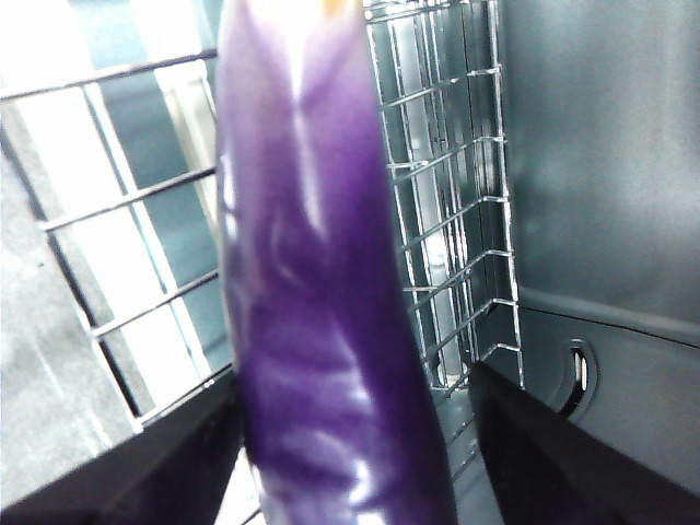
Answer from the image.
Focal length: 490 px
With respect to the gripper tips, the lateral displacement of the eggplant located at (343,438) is 4mm left.
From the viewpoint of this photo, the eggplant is 95mm away.
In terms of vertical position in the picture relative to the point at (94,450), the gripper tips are further up.
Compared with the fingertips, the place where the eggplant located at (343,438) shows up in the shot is lower.
